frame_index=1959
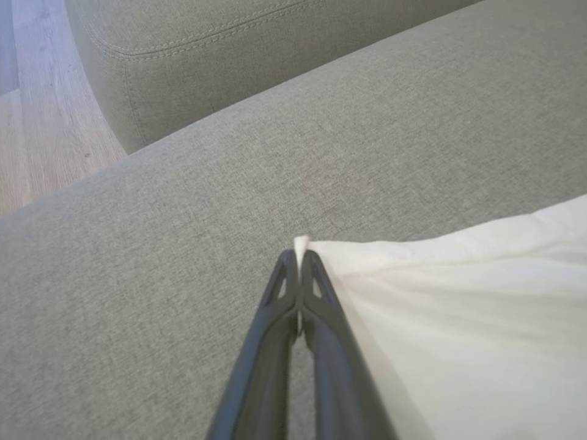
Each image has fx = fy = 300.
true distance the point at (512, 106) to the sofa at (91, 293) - 222 mm
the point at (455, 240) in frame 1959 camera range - 118 mm
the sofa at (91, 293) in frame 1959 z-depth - 127 mm
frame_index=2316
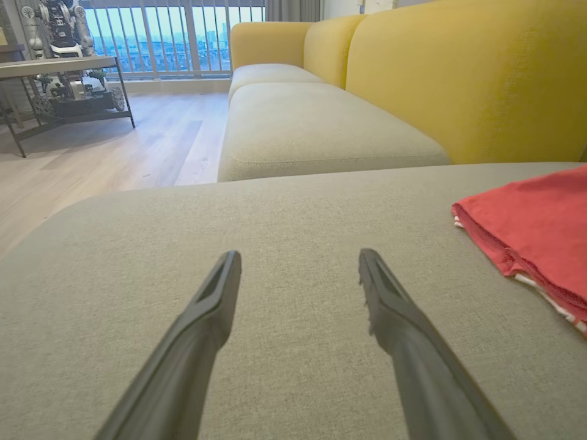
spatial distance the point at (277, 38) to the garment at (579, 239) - 2826 mm
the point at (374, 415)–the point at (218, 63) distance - 4124 mm
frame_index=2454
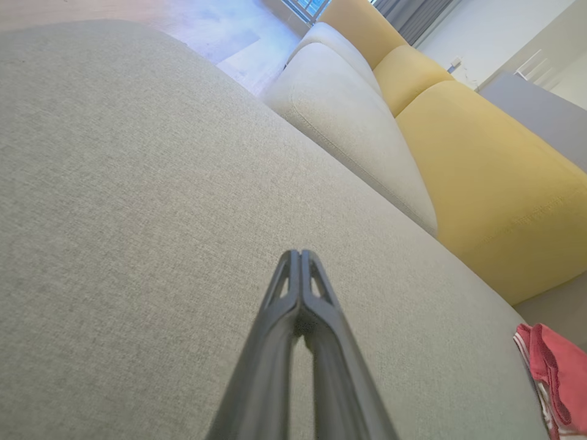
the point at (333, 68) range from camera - 1116 mm
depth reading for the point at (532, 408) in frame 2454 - 371 mm
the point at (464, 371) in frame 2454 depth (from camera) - 315 mm
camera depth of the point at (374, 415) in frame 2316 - 173 mm
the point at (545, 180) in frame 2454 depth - 699 mm
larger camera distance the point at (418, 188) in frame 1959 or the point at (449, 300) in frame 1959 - The point at (418, 188) in frame 1959
